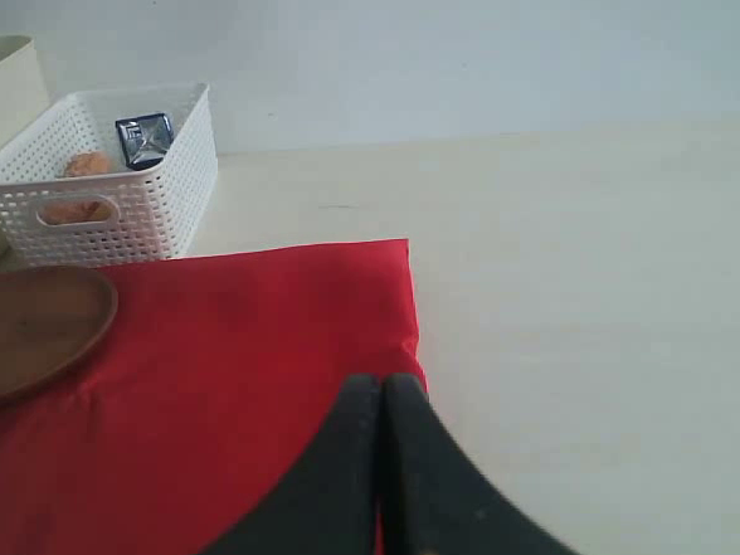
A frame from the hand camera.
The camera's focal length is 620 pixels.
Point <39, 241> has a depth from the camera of 48.0 cm.
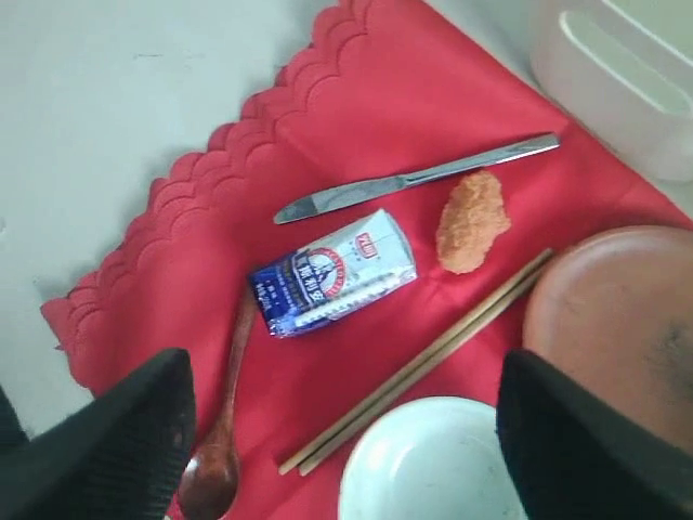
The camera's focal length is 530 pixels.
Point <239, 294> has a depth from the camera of 39.8 cm.
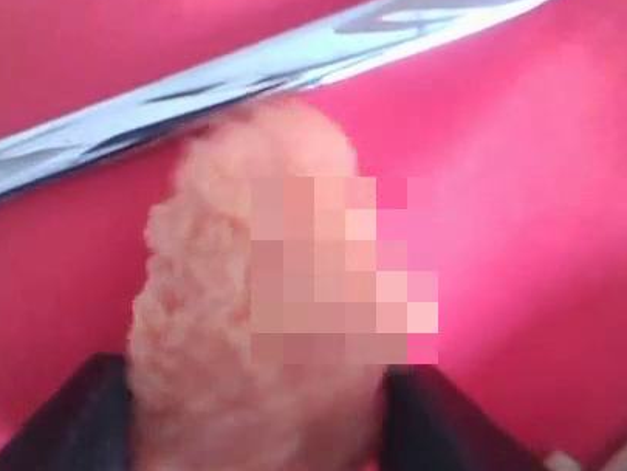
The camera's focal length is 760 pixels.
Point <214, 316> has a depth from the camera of 10.0 cm.
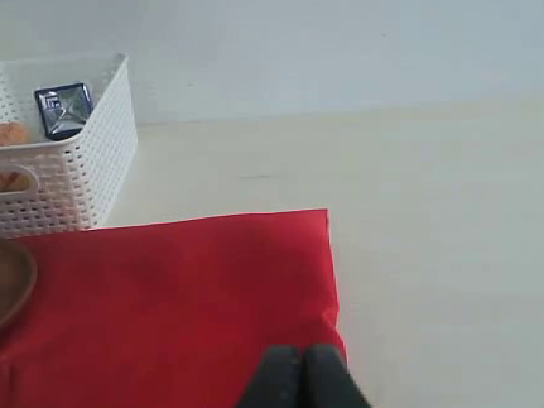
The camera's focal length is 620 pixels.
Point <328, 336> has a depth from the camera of 36.9 cm.
